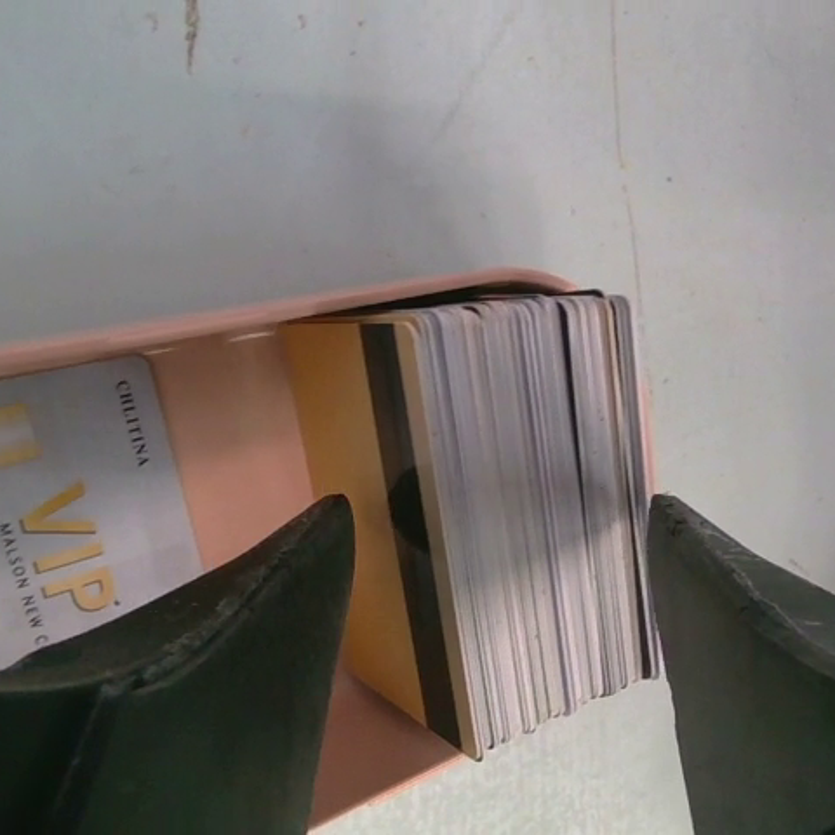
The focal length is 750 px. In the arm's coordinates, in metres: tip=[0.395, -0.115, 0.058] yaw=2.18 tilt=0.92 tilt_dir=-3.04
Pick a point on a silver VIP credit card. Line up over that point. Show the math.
Silver VIP credit card: at (7, 477)
Spot straight below the gripper: (498, 509)
Gap right in the image ≈ -0.083 m
Gap up in the image ≈ 0.007 m
Image right, in the arm's axes = (cos(yaw), sin(yaw)) = (cos(2.18), sin(2.18)) = (-0.572, 0.820)
Image up, in the arm's axes = (-sin(yaw), cos(yaw)) = (-0.820, -0.572)
Move = gap right * image right + gap up * image up = -0.083 * (-0.572, 0.820) + 0.007 * (-0.820, -0.572) = (0.042, -0.072) m
New position = tip + move = (0.395, -0.115) + (0.042, -0.072) = (0.437, -0.187) m
Length of the move = sqrt(0.042^2 + (-0.072)^2) = 0.083 m
Lined up to begin with (within 0.02 m)? 0.083 >= 0.02, so no
